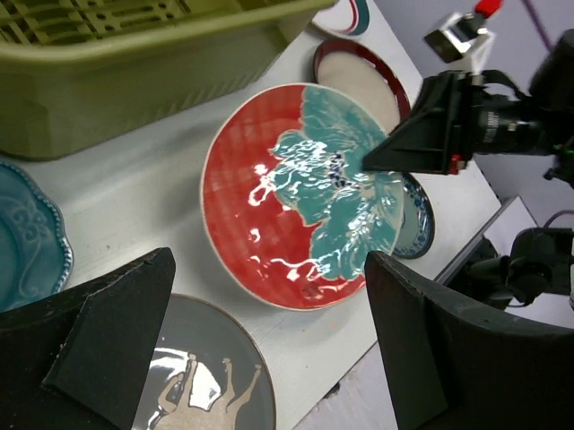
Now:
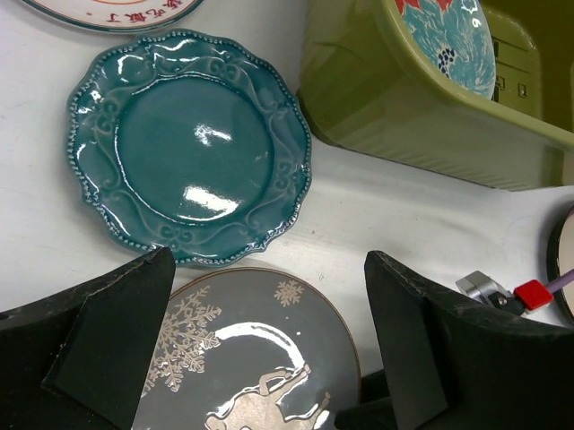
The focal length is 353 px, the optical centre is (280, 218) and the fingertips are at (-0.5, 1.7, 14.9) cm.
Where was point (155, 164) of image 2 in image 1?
out of view
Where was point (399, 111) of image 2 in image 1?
[54, 99]
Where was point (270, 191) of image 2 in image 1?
[25, 248]
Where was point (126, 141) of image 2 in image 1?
out of view
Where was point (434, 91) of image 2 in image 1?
[46, 69]
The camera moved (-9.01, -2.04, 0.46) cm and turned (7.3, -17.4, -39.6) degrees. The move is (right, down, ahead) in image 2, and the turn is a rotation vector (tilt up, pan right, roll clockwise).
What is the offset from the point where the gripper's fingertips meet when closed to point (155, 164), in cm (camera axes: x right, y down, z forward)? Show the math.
Match in image 1: out of view, so can't triangulate
Depth by eye ≈ 29.3 cm
Right of the camera = (x − centre x) × depth ÷ focal length = (155 − 280) × 29.3 ÷ 353 = -10.4 cm
Down from the camera = (y − centre y) × depth ÷ focal length = (164 − 218) × 29.3 ÷ 353 = -4.5 cm
Offset = (right, down, depth) − fingertips = (-10.4, -4.5, 29.3) − (-0.5, 1.7, 14.9) = (-9.9, -6.2, 14.4) cm
Between the fingers? no
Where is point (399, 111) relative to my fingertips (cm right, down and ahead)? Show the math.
Match in image 1: (54, 99)
Lens distortion: small
Corrected for the turn = (54, 99) rotated by (-7.3, 17.4, 39.6) degrees = (275, 86)
Shift in x = 275 − 399 = -124 px
Pixels from centre = 275 − 280 = -5 px
Depth = (focal length × move right − pixels from centre × move ahead) ÷ shift = (353 × (-9.01) − (-5) × 0.46) ÷ (-124) = (-3180.53 − (-2.3)) ÷ (-124) = -3178.23 ÷ (-124) = 25.6 cm
Right of the camera = (x − centre x) × depth ÷ focal length = (399 − 280) × 25.6 ÷ 353 = 8.6 cm
Down from the camera = (y − centre y) × depth ÷ focal length = (111 − 218) × 25.6 ÷ 353 = -7.8 cm
Offset = (right, down, depth) − fingertips = (8.6, -7.8, 25.6) − (-0.5, 1.7, 14.9) = (9.1, -9.5, 10.7) cm
Between the fingers? no
